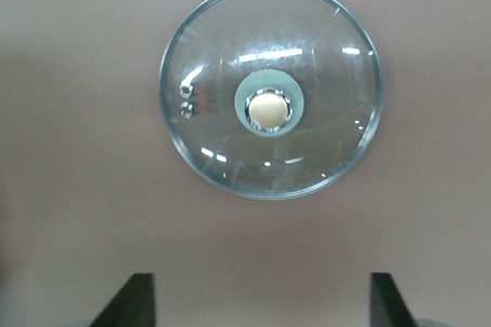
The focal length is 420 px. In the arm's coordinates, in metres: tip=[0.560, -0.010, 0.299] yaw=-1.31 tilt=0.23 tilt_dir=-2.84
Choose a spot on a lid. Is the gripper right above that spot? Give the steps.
Lid: at (272, 80)
Going straight down, the gripper lands at: (275, 105)
Gap right in the picture ≈ -0.003 m
Gap up in the picture ≈ 0.021 m
Picture right, in the arm's axes = (cos(yaw), sin(yaw)) = (cos(-1.31), sin(-1.31)) = (0.258, -0.966)
Picture up, in the arm's axes = (-sin(yaw), cos(yaw)) = (0.966, 0.258)
Move = gap right · picture right + gap up · picture up = -0.003 · (0.258, -0.966) + 0.021 · (0.966, 0.258) = (0.020, 0.008) m
Target = tip + move = (0.560, -0.010) + (0.020, 0.008) = (0.580, -0.002) m
Length of the move = √(0.020² + 0.008²) = 0.022 m
Lined up (within 0.02 m)? 0.022 ≥ 0.02, so no
